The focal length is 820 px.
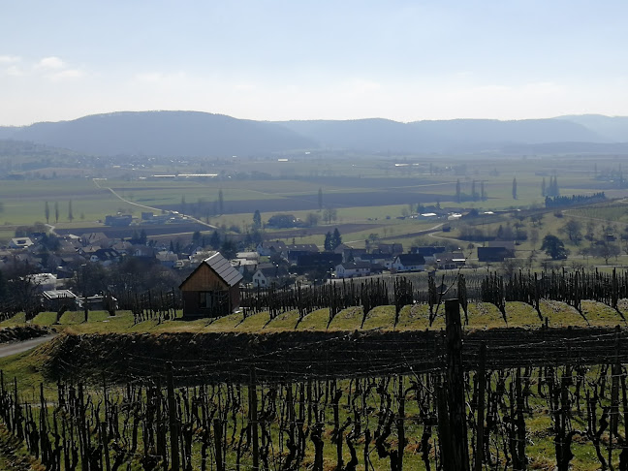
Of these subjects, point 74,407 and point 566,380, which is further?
point 74,407

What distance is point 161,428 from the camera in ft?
59.2

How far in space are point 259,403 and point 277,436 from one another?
4.68 m

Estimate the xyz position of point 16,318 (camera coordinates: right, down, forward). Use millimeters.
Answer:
(-17924, 5000, 49375)

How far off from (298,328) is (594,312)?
39.1 ft

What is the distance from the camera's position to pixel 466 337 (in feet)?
95.9

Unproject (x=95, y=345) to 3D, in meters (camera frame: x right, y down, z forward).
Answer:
(-9.59, 4.83, 35.91)

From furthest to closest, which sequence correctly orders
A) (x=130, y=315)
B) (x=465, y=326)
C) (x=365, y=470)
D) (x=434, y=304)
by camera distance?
1. (x=130, y=315)
2. (x=434, y=304)
3. (x=465, y=326)
4. (x=365, y=470)

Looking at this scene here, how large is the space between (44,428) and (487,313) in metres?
19.0

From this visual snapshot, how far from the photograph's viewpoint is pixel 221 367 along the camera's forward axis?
31.5 m

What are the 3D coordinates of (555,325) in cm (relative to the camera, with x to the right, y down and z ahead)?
(884, 328, 2991)

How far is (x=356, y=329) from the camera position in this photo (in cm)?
3178

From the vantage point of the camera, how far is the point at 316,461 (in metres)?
15.6

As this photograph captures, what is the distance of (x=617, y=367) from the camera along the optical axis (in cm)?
1440

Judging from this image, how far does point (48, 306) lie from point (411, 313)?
34.8 meters

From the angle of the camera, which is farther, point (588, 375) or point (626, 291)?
point (626, 291)

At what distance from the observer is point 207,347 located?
33469 millimetres

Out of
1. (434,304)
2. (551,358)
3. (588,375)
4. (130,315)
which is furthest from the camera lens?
(130,315)

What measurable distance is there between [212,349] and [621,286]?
19.5 meters

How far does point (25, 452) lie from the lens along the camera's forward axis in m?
23.6

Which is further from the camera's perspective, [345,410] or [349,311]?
[349,311]

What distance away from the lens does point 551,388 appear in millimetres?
18688

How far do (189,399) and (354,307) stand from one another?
1341cm
